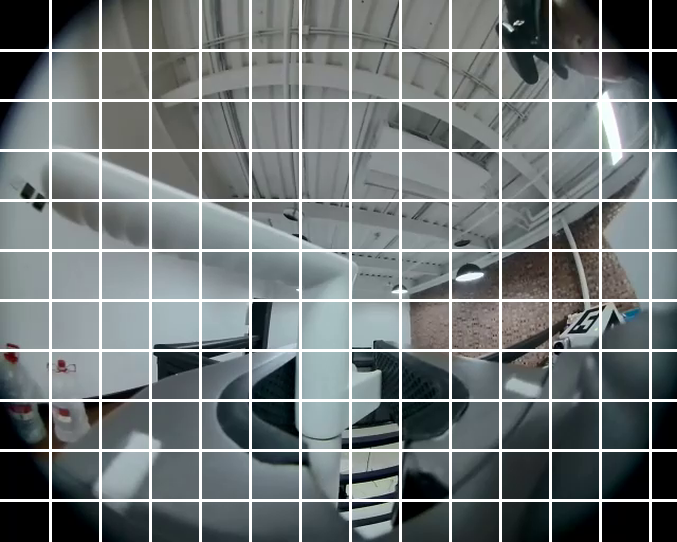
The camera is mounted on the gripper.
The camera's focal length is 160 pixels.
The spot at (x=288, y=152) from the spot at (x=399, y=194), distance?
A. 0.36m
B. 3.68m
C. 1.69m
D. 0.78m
C
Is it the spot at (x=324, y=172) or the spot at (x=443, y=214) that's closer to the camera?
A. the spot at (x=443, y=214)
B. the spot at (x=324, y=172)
B
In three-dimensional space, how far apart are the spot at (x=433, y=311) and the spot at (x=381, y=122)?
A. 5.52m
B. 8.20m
A
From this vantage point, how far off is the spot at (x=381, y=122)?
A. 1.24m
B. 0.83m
A
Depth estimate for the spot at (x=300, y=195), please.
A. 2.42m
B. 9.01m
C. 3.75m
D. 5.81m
A
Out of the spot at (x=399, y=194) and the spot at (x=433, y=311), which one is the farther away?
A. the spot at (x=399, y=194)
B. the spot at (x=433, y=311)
B
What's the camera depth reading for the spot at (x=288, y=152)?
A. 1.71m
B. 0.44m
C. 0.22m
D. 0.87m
A
